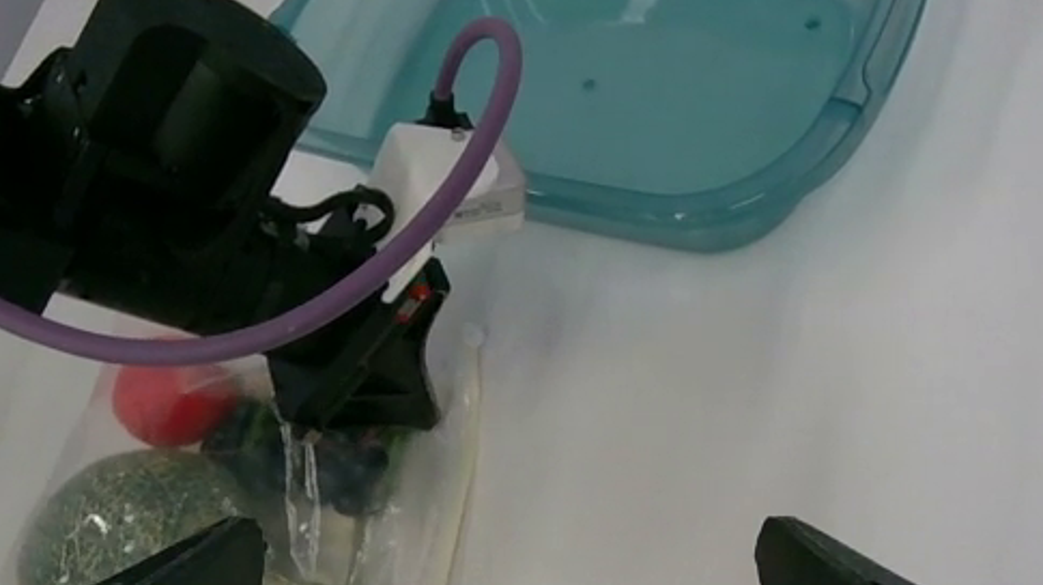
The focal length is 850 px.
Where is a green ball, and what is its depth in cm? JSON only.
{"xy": [130, 506], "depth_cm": 40.3}
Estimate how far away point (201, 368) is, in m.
0.48
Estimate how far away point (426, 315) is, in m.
0.38
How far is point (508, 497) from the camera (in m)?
0.45
